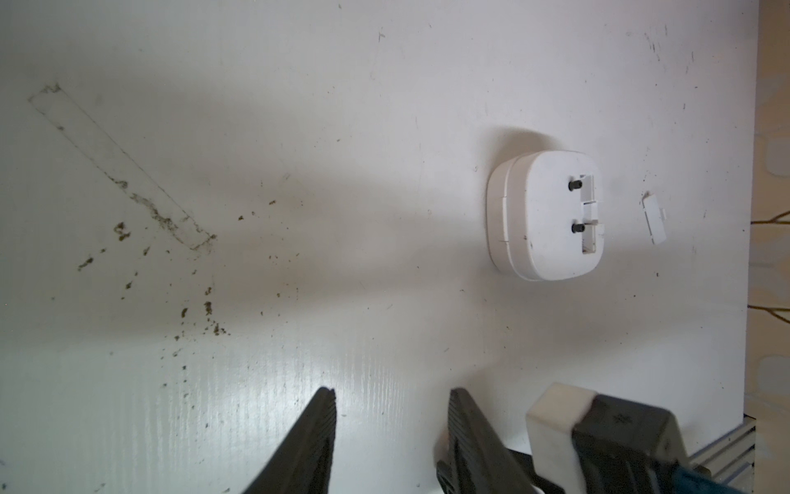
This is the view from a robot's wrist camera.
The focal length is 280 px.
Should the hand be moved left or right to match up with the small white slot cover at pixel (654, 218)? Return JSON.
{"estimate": "right"}
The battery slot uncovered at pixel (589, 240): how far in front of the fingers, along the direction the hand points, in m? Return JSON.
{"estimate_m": 0.13}
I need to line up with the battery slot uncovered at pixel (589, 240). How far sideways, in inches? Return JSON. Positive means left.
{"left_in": -6}
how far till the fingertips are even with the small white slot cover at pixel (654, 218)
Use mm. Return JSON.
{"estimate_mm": 238}
